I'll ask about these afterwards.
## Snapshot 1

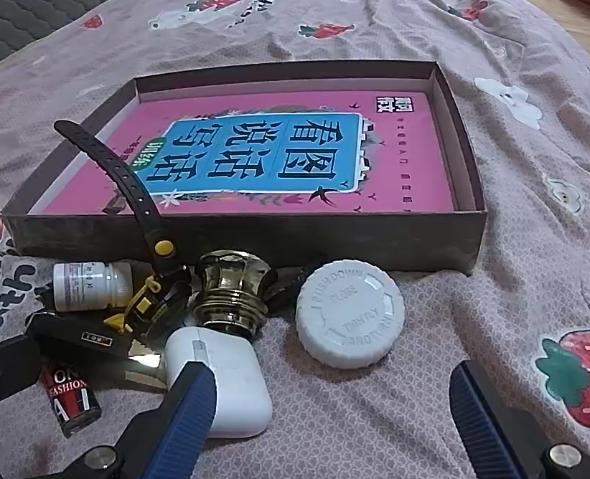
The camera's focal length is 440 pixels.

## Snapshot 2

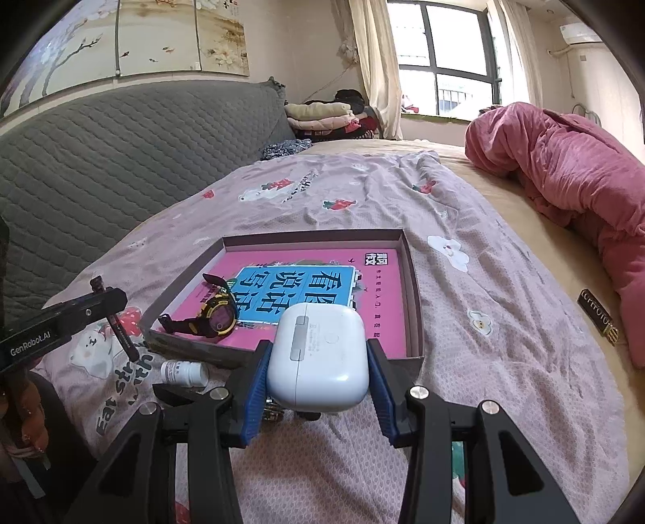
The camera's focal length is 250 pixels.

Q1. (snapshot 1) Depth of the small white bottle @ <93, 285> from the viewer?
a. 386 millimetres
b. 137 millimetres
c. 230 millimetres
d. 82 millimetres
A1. c

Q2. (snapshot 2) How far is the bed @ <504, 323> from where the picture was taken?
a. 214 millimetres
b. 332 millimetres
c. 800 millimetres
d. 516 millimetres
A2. a

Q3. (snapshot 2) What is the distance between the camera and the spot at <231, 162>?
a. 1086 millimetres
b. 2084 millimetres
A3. a

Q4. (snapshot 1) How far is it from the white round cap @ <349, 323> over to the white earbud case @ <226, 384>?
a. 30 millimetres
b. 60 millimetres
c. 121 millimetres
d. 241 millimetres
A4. b

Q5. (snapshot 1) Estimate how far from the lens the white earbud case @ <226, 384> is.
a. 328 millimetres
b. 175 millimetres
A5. b

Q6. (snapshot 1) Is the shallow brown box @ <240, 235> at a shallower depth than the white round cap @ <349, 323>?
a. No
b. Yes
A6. a

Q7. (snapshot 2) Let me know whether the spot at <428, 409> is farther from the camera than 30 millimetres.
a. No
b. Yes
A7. b

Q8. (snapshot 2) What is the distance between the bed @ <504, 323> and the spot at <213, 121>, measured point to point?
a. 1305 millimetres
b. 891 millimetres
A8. a

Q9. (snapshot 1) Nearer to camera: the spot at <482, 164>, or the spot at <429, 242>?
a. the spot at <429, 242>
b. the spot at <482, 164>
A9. a

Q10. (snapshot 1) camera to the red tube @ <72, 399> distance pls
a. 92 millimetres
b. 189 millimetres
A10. b

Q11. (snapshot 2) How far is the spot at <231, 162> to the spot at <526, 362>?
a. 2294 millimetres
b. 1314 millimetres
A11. b

